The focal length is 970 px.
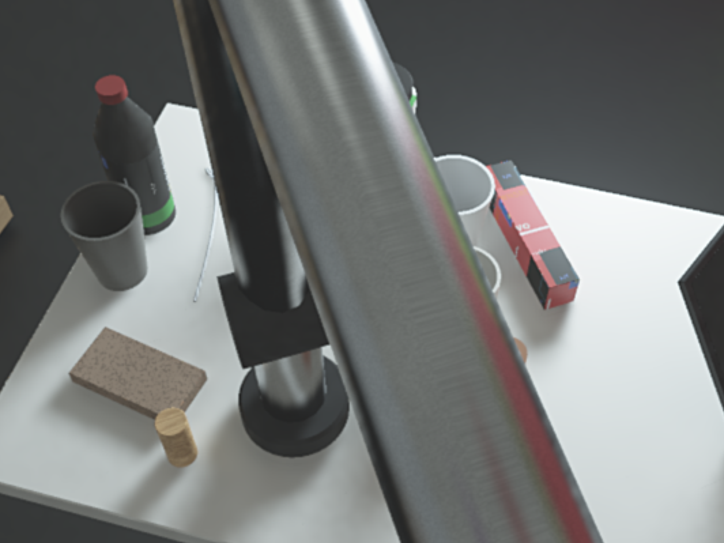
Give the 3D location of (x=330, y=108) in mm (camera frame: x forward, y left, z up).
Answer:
(385, 13, 64)

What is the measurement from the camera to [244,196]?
74.6 centimetres

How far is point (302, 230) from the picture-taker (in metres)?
0.382

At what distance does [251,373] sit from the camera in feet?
3.335

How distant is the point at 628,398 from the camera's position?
3.382 feet

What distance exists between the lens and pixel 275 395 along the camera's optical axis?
94.2 cm

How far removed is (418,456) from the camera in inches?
12.89

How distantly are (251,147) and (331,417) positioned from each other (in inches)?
14.31

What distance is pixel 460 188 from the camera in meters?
1.120

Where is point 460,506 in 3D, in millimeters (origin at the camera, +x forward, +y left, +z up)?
(316, -32, -77)

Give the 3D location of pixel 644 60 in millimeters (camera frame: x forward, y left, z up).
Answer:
(2272, -664, 496)

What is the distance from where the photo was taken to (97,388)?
1033mm

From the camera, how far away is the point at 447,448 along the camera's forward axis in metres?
0.324
